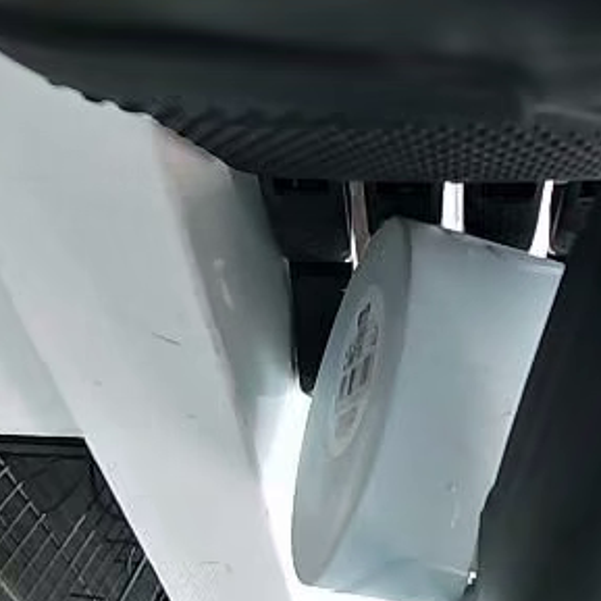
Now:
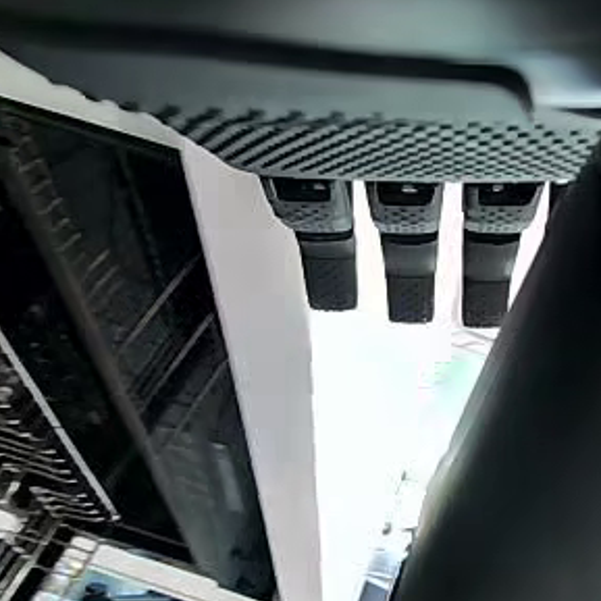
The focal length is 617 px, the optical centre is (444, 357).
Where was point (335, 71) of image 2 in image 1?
on the gripper
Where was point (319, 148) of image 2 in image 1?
on the gripper
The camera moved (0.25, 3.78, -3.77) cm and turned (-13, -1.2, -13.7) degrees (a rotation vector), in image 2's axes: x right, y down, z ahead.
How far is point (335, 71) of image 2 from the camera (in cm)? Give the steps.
Match in image 1: it moves with the camera, so can't triangulate
Depth by eye ~ 5.0 cm
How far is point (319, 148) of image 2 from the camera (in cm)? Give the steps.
Match in image 1: it moves with the camera, so can't triangulate
Depth by eye ~ 7.9 cm
